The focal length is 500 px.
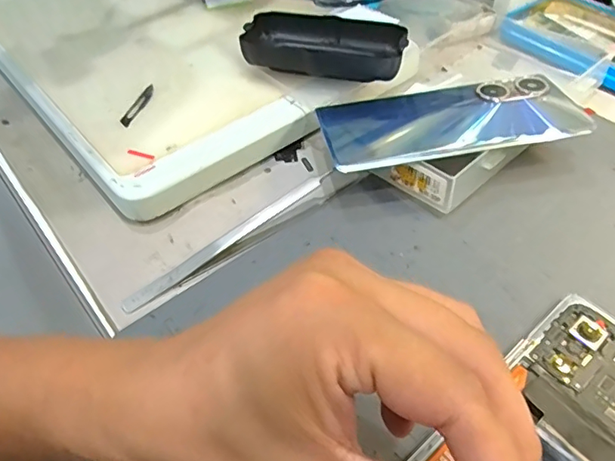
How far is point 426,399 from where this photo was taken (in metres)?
0.119

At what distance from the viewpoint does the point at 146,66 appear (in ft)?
1.208

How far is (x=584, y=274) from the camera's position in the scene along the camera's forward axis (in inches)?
10.71

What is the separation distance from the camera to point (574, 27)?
43.5 centimetres

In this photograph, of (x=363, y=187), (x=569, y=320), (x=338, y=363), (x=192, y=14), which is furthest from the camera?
(x=192, y=14)

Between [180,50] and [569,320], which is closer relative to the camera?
[569,320]

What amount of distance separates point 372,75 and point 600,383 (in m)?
0.223

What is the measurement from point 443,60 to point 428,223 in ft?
0.620

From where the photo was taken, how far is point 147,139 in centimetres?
31.7

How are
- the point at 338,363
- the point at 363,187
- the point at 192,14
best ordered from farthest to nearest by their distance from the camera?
the point at 192,14
the point at 363,187
the point at 338,363

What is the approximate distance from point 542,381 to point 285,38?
0.915ft

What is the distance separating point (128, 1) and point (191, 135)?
0.201m

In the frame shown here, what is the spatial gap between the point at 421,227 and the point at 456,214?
0.92 inches

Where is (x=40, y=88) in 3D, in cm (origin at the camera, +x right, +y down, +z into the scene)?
(-18.8, -10.0, 35.4)

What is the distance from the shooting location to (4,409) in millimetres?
180

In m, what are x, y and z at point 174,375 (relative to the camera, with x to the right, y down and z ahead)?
(-0.039, 0.042, 0.147)

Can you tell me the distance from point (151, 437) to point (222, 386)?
0.109ft

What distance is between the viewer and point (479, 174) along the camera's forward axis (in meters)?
0.292

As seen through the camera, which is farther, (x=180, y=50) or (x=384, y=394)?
(x=180, y=50)

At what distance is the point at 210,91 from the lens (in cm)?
34.9

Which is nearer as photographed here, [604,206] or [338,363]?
[338,363]

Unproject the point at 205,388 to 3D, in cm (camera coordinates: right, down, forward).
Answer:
(-2.7, 4.3, 13.6)

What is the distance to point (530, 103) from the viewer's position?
0.322m
